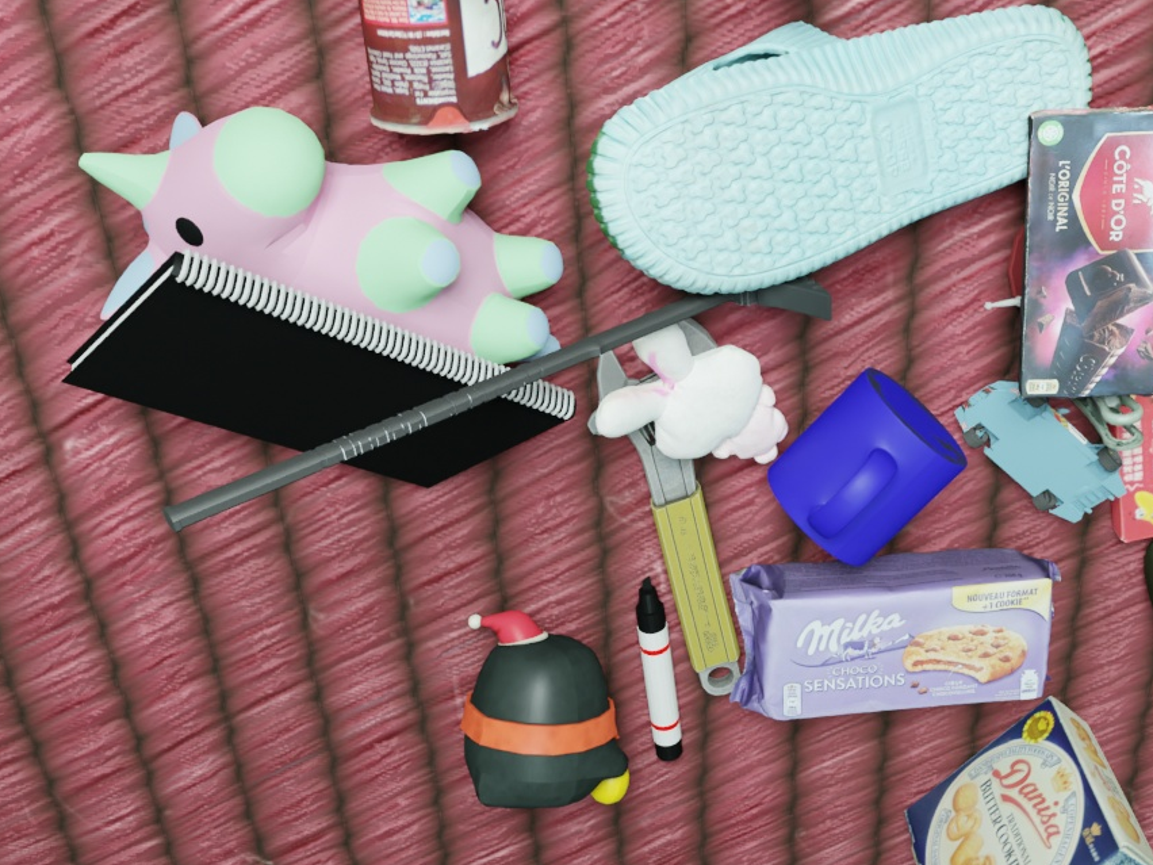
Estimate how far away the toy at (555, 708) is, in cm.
77.3
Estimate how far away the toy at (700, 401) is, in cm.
68.9
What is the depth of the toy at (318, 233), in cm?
62.4
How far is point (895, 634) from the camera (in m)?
0.76
